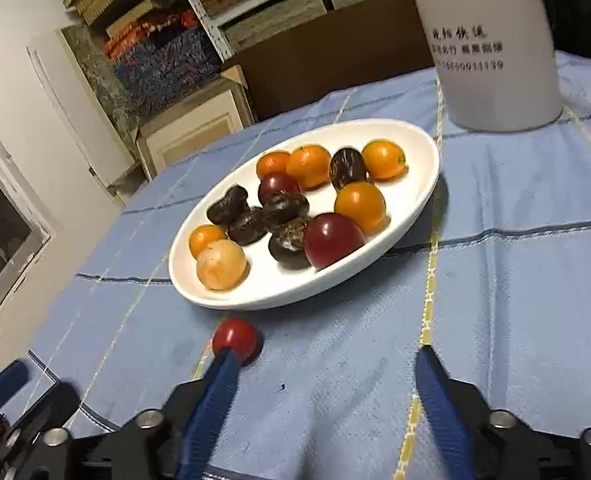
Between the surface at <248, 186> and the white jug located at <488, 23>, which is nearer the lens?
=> white jug located at <488, 23>
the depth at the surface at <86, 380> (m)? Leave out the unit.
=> 0.298
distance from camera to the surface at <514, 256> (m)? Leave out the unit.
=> 0.182
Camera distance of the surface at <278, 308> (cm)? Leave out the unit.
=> 24.7
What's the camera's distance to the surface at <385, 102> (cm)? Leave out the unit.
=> 46.2
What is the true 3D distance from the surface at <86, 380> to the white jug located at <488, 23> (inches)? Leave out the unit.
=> 20.7
